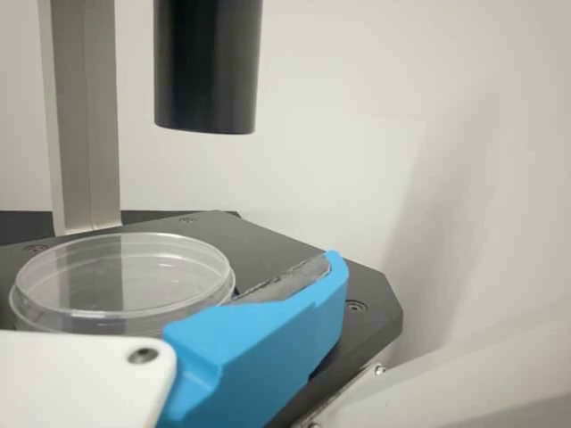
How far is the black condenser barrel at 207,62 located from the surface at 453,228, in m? ~0.325m
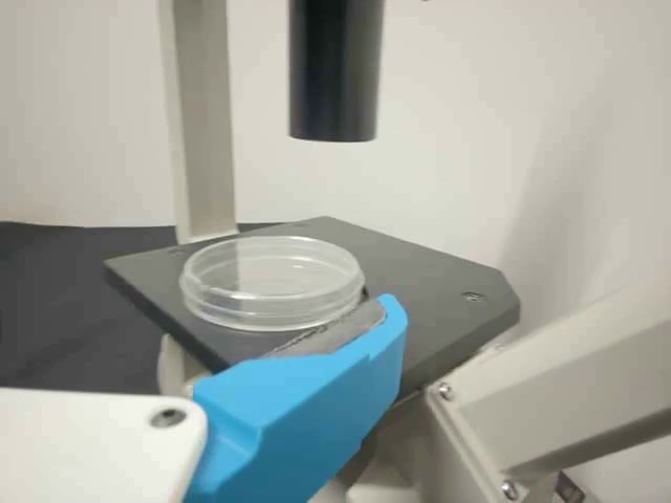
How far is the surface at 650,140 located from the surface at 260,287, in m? ~0.352m
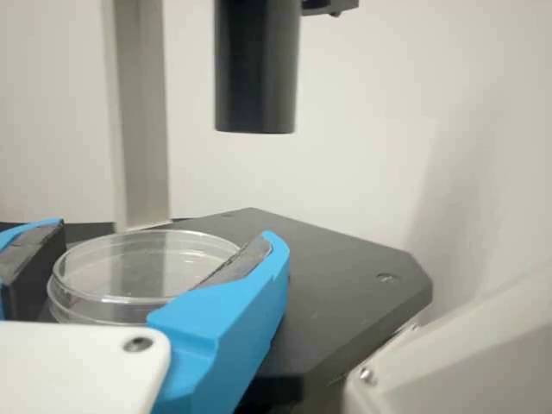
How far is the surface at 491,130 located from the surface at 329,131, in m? ~0.186m
